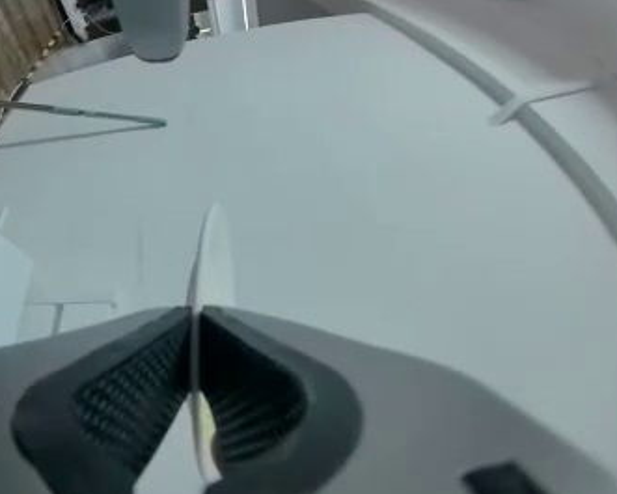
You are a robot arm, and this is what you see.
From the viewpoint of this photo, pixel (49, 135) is 655 millimetres away.
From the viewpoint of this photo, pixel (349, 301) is 536 millimetres away.
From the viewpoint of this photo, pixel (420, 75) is 931 millimetres away.
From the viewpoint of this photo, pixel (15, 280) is 346 millimetres away.
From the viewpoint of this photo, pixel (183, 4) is 74 millimetres away.
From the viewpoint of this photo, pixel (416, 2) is 1279 millimetres away.
